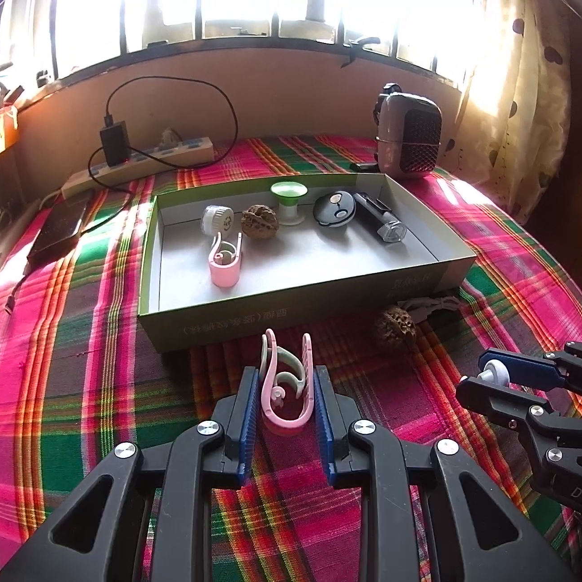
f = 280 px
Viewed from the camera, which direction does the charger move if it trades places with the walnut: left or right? right
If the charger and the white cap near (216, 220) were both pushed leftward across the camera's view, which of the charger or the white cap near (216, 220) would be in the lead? the charger
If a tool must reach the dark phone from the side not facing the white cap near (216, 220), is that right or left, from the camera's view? left
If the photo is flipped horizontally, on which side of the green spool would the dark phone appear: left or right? right
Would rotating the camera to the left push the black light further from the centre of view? yes
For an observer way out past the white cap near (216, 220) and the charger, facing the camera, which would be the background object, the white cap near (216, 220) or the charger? the white cap
